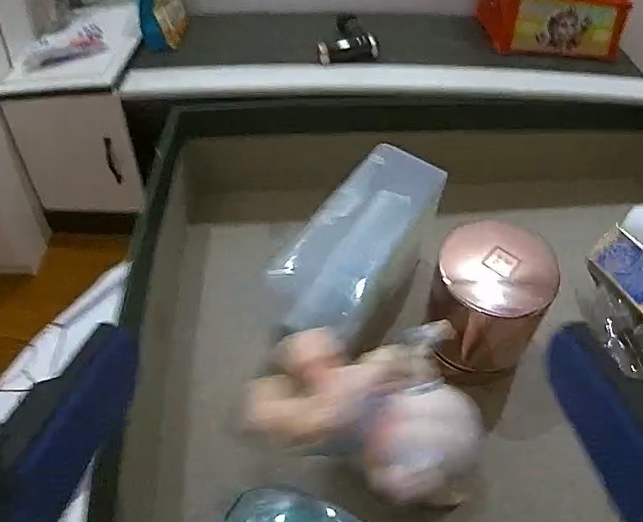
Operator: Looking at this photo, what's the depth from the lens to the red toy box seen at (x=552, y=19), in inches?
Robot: 37.7 in
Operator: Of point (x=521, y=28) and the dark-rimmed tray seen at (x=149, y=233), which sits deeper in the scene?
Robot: point (x=521, y=28)
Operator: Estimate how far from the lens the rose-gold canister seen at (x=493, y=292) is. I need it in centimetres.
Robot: 17.2 cm
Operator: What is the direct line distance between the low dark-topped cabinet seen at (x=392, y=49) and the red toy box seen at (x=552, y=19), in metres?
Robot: 0.367 m
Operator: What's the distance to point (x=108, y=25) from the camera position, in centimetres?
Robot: 102.3 cm
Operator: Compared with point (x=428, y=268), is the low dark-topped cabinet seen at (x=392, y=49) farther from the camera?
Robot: yes
